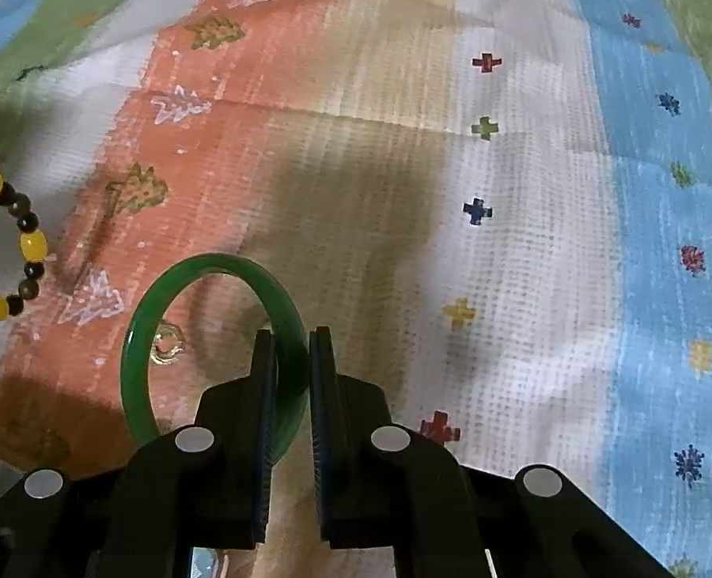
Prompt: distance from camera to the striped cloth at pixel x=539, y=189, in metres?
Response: About 0.254 metres from the camera.

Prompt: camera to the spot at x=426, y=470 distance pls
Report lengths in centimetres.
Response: Around 7.7 centimetres.

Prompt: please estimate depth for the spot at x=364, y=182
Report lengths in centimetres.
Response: 26.0 centimetres, roughly.

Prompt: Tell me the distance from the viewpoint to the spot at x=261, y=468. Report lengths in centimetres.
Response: Somewhere near 7.8 centimetres.

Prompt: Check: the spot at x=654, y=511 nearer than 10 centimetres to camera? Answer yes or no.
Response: no

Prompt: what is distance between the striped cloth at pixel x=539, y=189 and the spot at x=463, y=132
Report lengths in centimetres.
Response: Close to 5.7 centimetres.

